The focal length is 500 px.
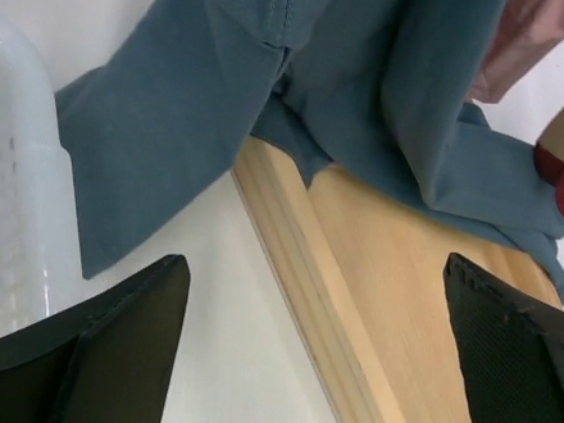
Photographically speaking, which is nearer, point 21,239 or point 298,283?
point 21,239

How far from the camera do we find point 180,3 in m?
0.227

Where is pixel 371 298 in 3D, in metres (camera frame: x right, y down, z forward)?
(0.070, 0.067, 0.388)

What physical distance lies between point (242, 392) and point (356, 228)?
0.498 feet

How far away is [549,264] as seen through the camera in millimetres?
440

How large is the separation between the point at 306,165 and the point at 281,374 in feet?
0.470

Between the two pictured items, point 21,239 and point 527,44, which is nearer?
point 21,239

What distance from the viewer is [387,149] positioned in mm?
360

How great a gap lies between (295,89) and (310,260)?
0.108 m

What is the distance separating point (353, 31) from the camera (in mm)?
263

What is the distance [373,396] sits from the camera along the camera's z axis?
31.4cm

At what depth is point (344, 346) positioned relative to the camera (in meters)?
0.319

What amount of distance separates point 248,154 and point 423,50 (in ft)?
0.429

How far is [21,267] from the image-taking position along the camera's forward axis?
196mm

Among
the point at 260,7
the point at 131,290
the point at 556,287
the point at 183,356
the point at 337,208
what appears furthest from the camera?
the point at 556,287

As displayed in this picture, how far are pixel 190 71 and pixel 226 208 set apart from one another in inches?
5.18

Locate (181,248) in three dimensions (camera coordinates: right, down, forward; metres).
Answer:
(-0.063, 0.023, 0.322)

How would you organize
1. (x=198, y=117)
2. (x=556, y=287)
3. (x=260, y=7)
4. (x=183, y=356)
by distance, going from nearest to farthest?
(x=260, y=7)
(x=198, y=117)
(x=183, y=356)
(x=556, y=287)

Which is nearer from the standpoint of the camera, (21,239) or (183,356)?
(21,239)

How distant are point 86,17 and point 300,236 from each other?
19.8cm

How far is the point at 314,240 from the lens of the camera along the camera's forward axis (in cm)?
31.7

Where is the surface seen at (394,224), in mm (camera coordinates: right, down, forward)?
(95, 11, 418)

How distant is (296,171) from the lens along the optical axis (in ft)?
1.056
